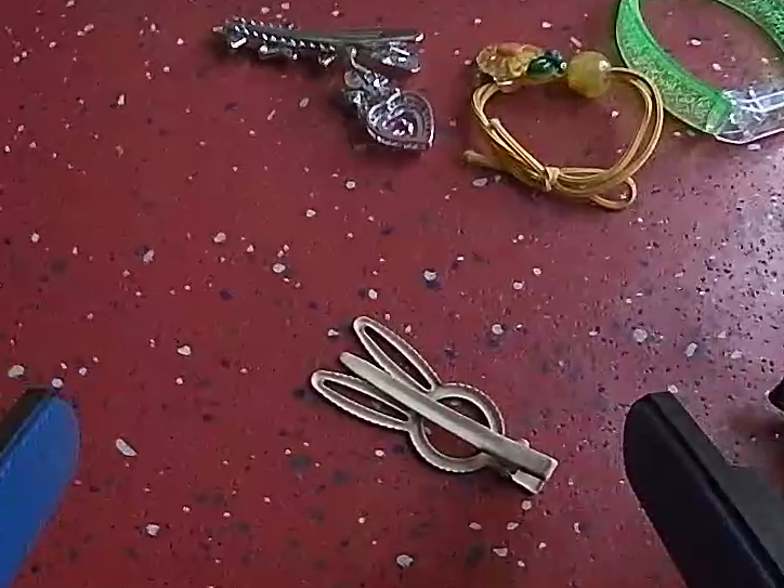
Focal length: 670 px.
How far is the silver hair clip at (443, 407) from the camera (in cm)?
15.3
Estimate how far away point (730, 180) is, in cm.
17.3
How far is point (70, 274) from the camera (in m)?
0.165
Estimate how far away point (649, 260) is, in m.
0.160
